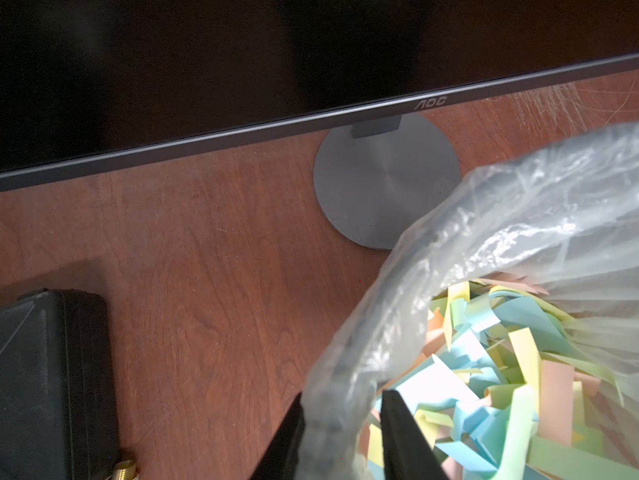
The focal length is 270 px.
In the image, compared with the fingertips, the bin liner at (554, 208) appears higher.
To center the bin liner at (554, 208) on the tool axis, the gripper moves 3.2 in right and 2.0 in up.
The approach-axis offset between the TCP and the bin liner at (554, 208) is 1.5 in.
